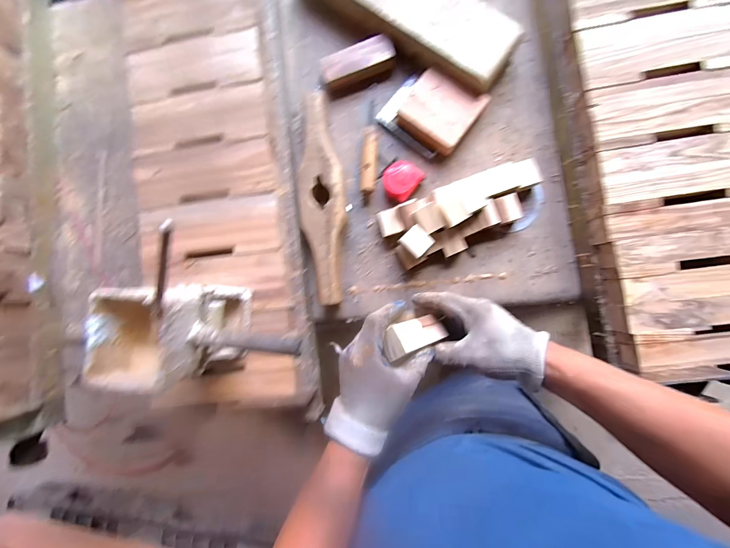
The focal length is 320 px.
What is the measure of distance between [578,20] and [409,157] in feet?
1.07

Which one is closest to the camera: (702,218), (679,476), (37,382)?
(679,476)

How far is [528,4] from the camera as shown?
1.967ft

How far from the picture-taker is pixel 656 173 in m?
0.48

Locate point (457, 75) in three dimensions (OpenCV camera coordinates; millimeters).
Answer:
(166, -353, 565)

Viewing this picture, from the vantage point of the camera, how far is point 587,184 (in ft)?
1.68

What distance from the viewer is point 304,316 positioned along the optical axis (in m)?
0.57

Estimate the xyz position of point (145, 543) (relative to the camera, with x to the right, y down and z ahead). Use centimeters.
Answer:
(-84.8, 104.0, 122.8)

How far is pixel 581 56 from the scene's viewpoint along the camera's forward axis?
503mm

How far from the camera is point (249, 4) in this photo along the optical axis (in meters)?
0.56

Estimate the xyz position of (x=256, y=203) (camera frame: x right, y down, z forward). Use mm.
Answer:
(-184, -120, 541)

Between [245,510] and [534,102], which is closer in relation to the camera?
[534,102]

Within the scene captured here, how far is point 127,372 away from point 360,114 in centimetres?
56.5

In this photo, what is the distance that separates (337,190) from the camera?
57.7cm

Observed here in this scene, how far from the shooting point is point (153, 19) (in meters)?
0.57

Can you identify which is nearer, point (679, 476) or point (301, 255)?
point (679, 476)

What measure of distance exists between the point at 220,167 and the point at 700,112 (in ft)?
2.48

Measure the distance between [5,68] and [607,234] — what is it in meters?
1.11

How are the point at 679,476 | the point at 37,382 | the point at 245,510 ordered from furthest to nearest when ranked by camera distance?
1. the point at 245,510
2. the point at 37,382
3. the point at 679,476

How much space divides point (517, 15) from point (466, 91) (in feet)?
0.64

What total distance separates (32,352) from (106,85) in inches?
22.28

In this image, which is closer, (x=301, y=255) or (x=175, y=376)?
(x=175, y=376)

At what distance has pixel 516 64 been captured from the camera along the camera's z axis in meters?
0.60
